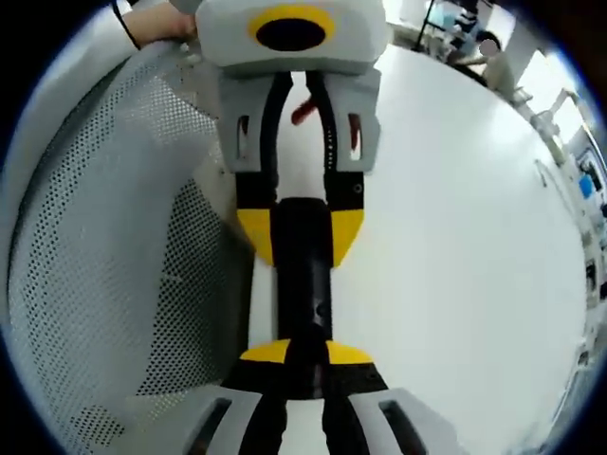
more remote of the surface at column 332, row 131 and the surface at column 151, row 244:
The surface at column 151, row 244
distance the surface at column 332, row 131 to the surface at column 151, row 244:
0.16 m
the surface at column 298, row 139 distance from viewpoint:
0.19 m
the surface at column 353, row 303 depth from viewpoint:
0.14 m
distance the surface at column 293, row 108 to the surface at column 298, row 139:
0.06 m
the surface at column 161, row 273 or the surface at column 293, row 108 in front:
The surface at column 161, row 273
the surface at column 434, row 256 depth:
0.15 m
